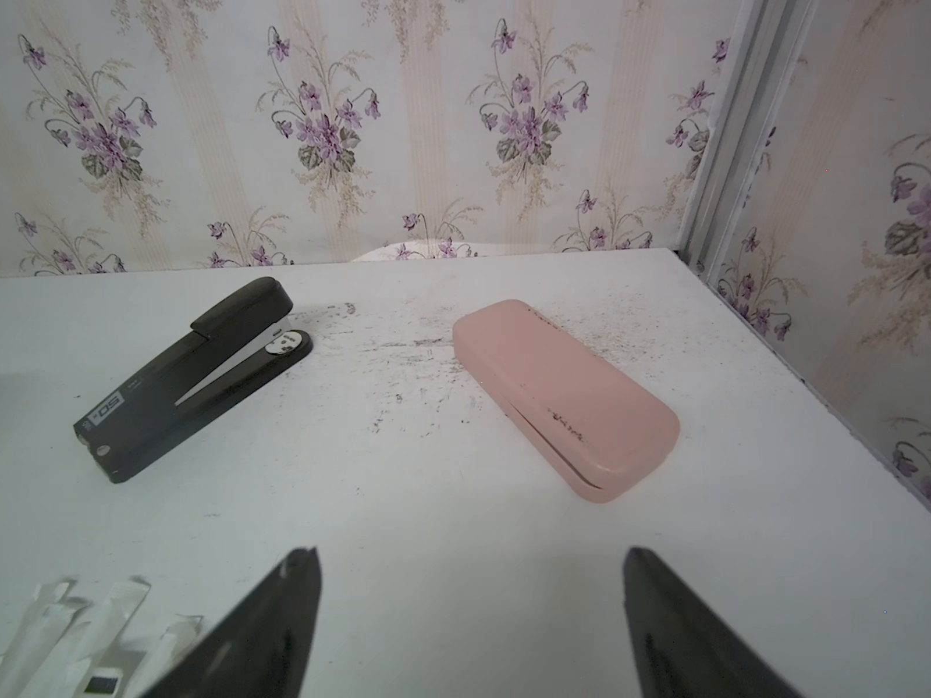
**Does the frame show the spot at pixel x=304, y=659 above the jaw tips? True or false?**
False

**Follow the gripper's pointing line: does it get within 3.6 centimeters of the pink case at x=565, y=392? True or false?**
False

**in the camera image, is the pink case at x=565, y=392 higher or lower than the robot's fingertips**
Higher

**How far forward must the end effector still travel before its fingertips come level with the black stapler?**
15.7 centimeters

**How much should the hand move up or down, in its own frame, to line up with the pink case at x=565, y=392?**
4.5 centimeters down

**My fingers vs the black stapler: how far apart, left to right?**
18.2 centimeters left

